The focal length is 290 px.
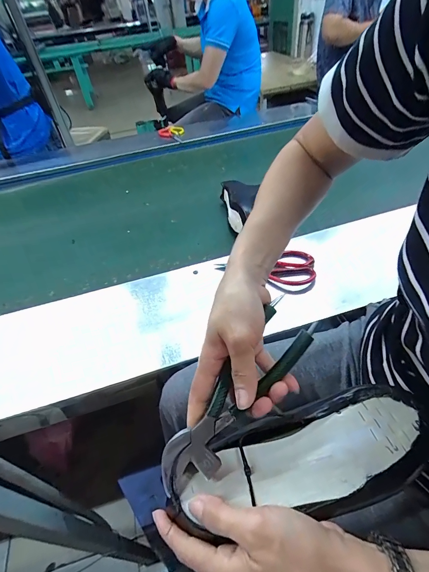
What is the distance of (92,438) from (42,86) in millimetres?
1479

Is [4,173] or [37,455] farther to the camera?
[4,173]

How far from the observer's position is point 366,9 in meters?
1.433

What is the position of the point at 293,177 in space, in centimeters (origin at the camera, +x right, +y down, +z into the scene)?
(9.1, -12.5, 33.8)

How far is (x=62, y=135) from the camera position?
1.479 meters

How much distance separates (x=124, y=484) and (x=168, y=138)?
1245 millimetres

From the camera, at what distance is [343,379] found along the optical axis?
436mm

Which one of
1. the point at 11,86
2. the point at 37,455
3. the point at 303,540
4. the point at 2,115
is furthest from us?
the point at 2,115

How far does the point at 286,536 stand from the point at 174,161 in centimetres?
116.9

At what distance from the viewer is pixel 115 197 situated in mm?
955

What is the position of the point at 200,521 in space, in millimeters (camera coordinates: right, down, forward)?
(-11, 185, 231)

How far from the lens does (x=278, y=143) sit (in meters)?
1.294

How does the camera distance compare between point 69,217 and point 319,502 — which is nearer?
point 319,502

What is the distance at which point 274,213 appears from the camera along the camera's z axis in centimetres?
31.8

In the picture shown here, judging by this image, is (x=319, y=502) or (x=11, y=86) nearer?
(x=319, y=502)

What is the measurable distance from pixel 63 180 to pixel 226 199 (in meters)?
0.691

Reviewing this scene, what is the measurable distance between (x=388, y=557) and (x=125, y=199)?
3.195 ft

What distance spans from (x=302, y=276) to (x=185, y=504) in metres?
0.440

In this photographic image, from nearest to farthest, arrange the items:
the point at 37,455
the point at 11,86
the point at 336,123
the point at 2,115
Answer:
the point at 336,123, the point at 37,455, the point at 11,86, the point at 2,115

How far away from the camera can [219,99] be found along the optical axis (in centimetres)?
142.2

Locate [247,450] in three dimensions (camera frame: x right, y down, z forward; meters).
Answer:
(0.031, 0.152, 0.270)

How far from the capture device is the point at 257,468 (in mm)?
258

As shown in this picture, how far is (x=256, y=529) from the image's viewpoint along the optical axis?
0.657 ft
